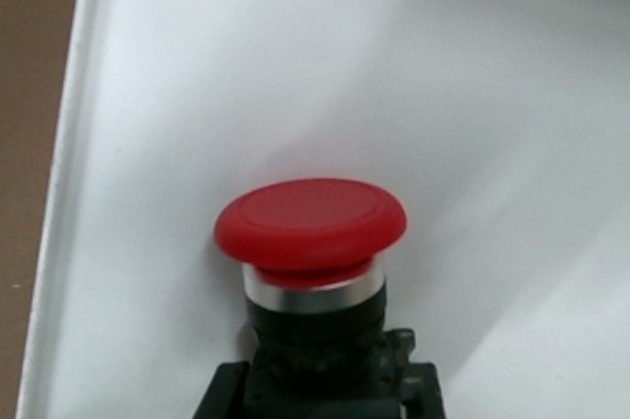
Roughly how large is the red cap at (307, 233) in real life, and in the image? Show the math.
True size ≈ 3.6 cm
Endpoints: (215, 233), (402, 233)
Size in pixels = 402 − 215 = 187 px
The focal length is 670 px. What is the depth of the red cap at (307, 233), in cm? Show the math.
Distance = focal length × true size / size in pixels = 670 × 3.6 / 187 = 12.9 cm
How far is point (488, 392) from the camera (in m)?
0.175
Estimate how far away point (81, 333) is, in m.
0.148
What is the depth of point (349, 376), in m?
0.132
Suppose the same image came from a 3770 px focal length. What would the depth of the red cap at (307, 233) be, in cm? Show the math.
Distance = focal length × true size / size in pixels = 3770 × 3.6 / 187 = 72.6 cm
